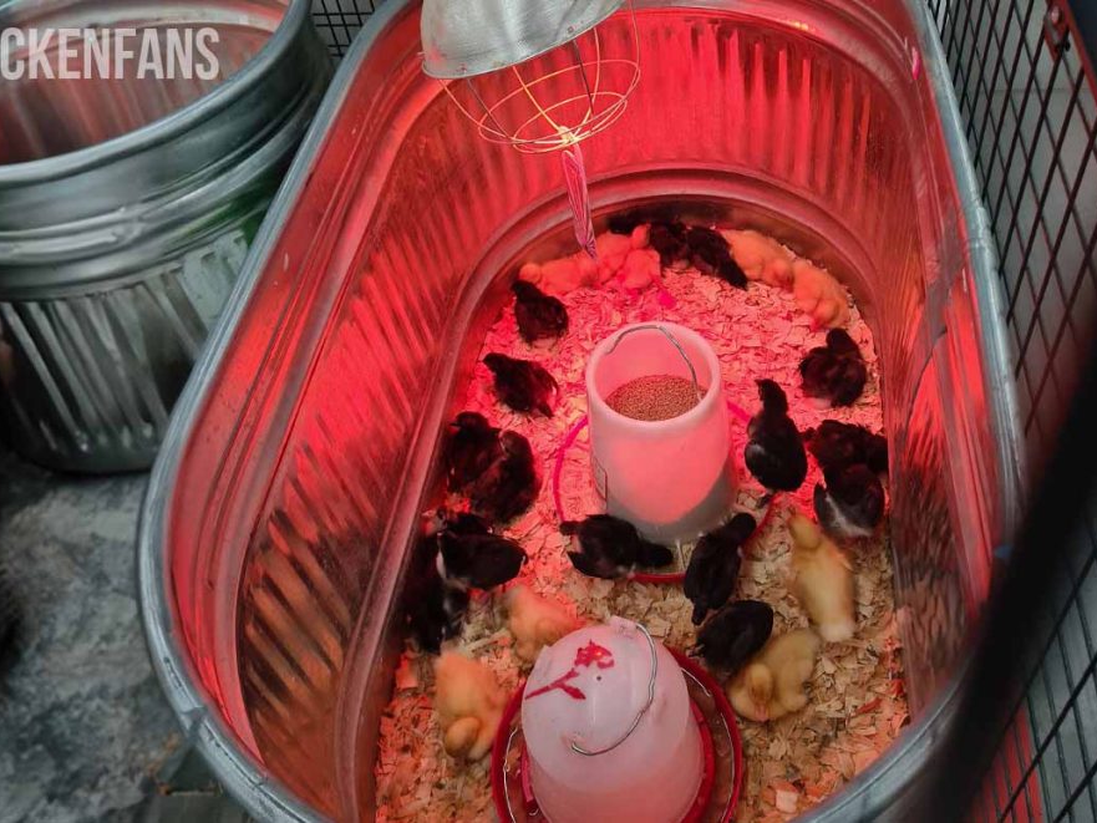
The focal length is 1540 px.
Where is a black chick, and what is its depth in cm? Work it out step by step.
Location: (776, 442)
Opposite edges: (767, 380), (782, 491)
Span in pixels = sqrt((782 - 767)^2 + (491 - 380)^2) = 112 px
Real span: about 11.9 cm
Depth = focal length * real span / span in pixels = 1540 * 11.9 / 112 = 163.6 cm
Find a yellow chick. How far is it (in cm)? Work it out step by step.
Location: (822, 580)
Opposite edges: (800, 514), (842, 640)
Span in pixels = sqrt((842 - 800)^2 + (640 - 514)^2) = 133 px
Real span: about 13.4 cm
Depth = focal length * real span / span in pixels = 1540 * 13.4 / 133 = 155.2 cm
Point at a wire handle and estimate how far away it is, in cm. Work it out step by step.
Location: (639, 711)
Opposite edges: (597, 756), (654, 640)
Span in pixels = sqrt((654 - 597)^2 + (756 - 640)^2) = 129 px
Real span: about 11.5 cm
Depth = focal length * real span / span in pixels = 1540 * 11.5 / 129 = 137.3 cm
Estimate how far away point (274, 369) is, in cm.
142.1
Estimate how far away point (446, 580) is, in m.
1.601
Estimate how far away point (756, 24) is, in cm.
176.2
